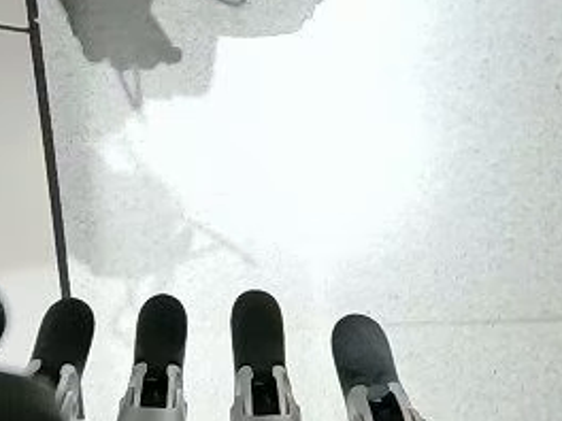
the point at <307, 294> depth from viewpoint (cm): 62.6
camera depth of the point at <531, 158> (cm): 61.8
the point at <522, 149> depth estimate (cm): 61.6
